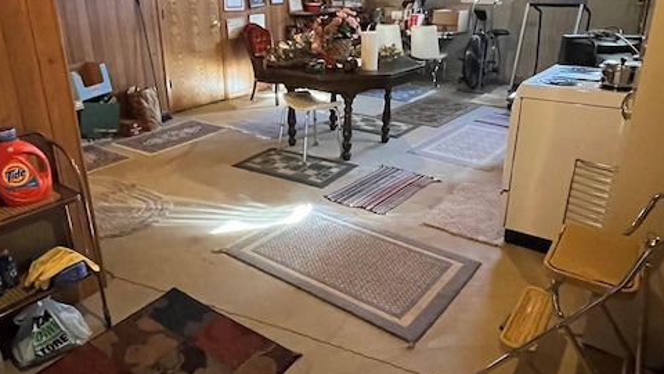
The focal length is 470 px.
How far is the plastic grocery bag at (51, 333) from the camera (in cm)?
195.3
